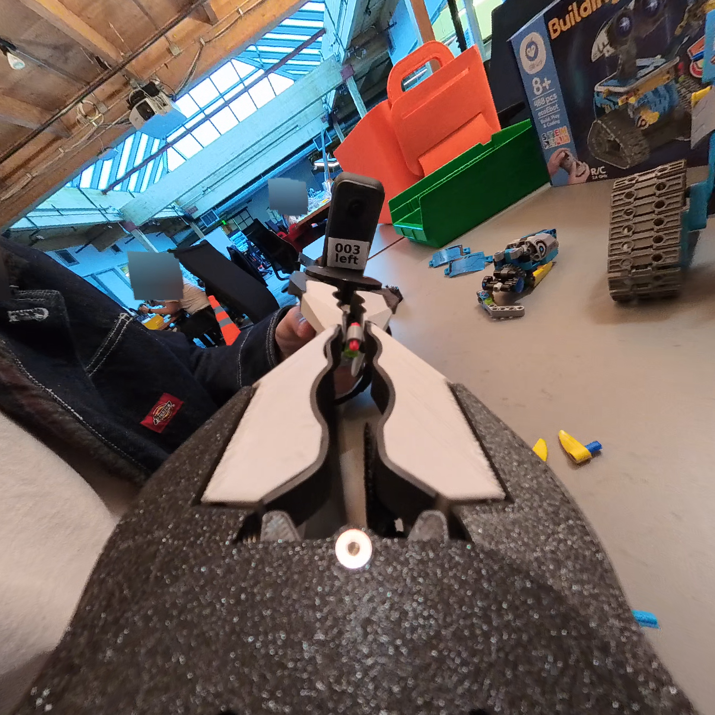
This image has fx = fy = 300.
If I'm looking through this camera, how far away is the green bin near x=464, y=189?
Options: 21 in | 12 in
21 in
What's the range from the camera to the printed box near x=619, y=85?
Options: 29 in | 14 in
14 in
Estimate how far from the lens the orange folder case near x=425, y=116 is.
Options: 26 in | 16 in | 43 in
26 in
